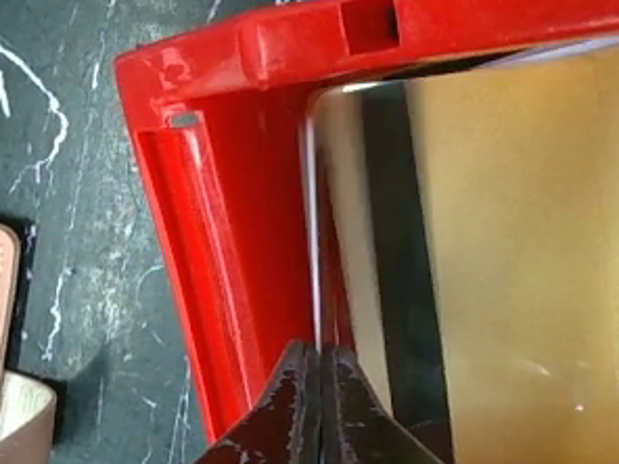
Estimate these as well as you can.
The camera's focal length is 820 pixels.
Input: What's the camera's distance to pixel x=1, y=78?
A) 11.5 cm
B) 3.8 cm
C) 6.6 cm
D) 20.0 cm
Output: D
Input: How far is the tray seen at x=220, y=170 from me, looking through this camera?
A) 14.8 cm
B) 64.4 cm
C) 30.8 cm
D) 7.1 cm
Output: A
Input: Between pixel x=297, y=431 and pixel x=199, y=368, what's closest to the camera?
A) pixel x=199, y=368
B) pixel x=297, y=431
Output: B
Input: How much distance separates the camera from pixel x=607, y=147?
A) 21.2 cm
B) 30.0 cm
C) 15.1 cm
Output: C
Input: Give me the range from the camera to pixel x=532, y=15.
A) 18.1 cm
B) 10.2 cm
C) 5.8 cm
D) 3.3 cm
Output: B
Input: How much distance separates the camera from pixel x=500, y=195?
A) 15.8 cm
B) 8.0 cm
Output: A
